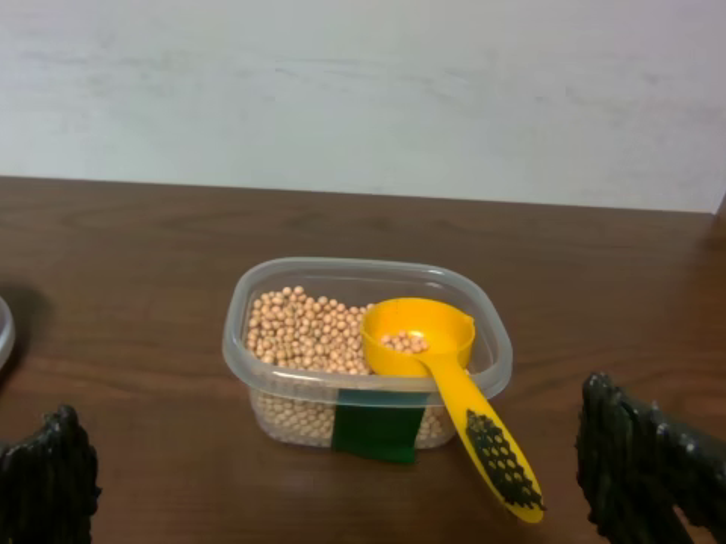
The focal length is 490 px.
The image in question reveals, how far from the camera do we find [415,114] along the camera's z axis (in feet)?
1.91

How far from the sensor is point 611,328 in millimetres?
436

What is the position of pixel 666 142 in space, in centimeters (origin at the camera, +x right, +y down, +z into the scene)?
(37.1, -15.9, 63.4)

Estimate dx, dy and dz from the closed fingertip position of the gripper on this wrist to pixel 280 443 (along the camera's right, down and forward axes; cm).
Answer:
(-4.1, 6.8, 19.6)

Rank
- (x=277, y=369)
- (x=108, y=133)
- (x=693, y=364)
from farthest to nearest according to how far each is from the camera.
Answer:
(x=108, y=133) → (x=693, y=364) → (x=277, y=369)

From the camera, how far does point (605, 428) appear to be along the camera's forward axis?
8.6cm

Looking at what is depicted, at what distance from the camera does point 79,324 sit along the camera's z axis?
13.98 inches

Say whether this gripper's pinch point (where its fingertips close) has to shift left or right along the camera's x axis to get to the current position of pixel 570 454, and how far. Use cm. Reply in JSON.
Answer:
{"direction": "right", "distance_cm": 13.6}

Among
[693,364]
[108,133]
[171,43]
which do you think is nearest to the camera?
[693,364]

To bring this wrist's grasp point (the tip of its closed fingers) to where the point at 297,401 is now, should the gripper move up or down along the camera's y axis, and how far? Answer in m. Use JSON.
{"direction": "down", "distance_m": 0.034}

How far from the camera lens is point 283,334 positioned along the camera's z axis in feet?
0.96

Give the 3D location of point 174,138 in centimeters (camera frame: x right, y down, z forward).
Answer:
(-22.3, -15.8, 56.2)

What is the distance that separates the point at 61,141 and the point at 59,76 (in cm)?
7.5

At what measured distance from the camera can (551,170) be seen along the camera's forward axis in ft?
2.09

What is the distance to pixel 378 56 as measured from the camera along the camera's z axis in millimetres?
545

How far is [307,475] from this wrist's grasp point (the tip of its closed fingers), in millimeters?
200

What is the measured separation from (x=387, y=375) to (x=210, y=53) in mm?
430

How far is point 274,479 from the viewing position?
270 millimetres

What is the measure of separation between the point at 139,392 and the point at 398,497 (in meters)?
0.17

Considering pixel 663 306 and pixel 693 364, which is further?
pixel 663 306

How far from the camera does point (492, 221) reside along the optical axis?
1.961 ft

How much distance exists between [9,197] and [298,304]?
41.9 cm

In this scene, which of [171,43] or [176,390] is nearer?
[176,390]

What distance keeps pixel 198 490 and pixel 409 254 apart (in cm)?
31.3

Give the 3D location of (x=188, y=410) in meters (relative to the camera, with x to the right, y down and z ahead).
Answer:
(-0.111, 0.088, 0.302)

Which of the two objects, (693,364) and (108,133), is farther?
(108,133)

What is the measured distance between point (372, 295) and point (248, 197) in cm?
30.7
